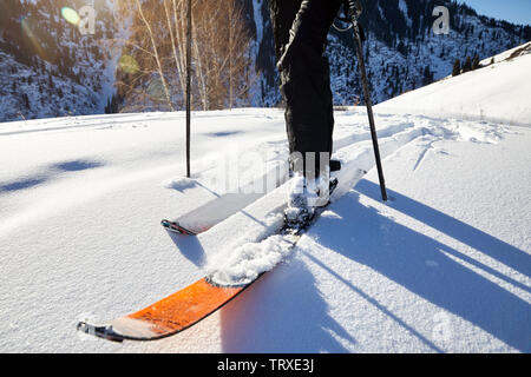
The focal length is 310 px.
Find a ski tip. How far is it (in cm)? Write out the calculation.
Pixel: (99, 331)
Edge pixels: (77, 325), (123, 338)
Span in the image = √((123 − 77)² + (338 − 325)²) = 48 px
Actual span ≈ 10.5 cm
Depth = focal length × actual span ÷ span in the image = 310 × 10.5 ÷ 48 = 67.8 cm
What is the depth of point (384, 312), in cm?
80.7
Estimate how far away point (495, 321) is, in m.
0.765
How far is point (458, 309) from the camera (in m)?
0.807
